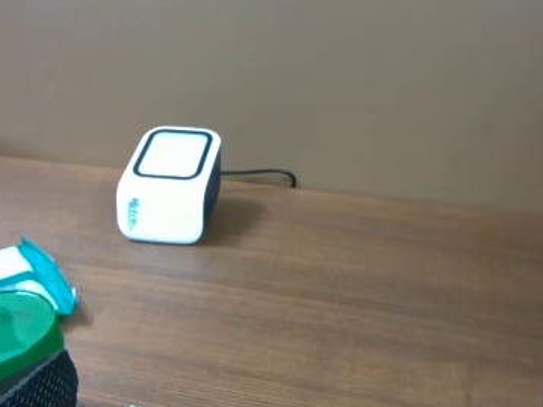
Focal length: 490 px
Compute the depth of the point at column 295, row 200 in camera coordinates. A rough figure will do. 61 centimetres
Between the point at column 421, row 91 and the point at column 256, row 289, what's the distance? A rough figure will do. 30 centimetres
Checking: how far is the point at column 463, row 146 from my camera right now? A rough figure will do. 57 centimetres
